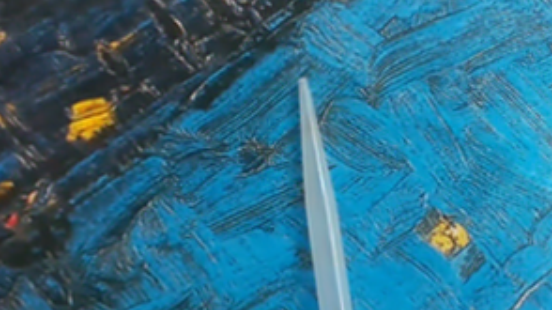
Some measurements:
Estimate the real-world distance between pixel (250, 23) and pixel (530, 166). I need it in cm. 10.3 cm
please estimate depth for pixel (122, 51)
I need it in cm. 27.8 cm
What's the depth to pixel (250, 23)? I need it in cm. 27.9 cm
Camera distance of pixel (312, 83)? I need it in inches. 10.9 in
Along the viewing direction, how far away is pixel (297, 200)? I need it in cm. 27.2 cm
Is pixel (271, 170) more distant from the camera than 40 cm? no
